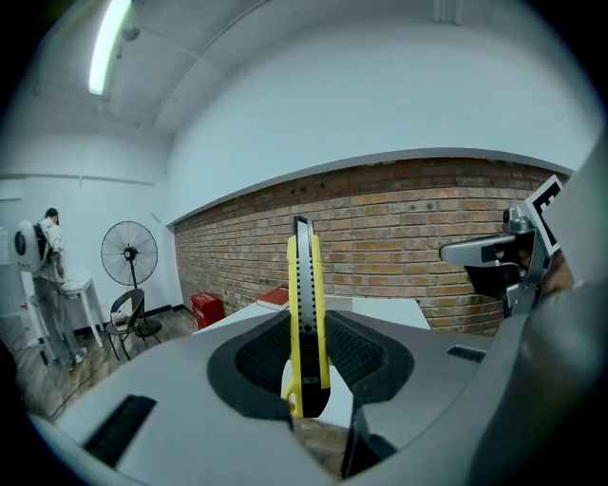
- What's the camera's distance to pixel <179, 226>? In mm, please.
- 1674 mm
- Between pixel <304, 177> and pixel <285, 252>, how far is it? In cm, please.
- 46.3 cm
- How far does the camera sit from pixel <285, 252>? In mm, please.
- 880 mm
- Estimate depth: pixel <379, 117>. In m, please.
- 0.480 m
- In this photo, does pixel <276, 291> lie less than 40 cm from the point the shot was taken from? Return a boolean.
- false
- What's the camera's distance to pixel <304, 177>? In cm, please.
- 80.2 cm
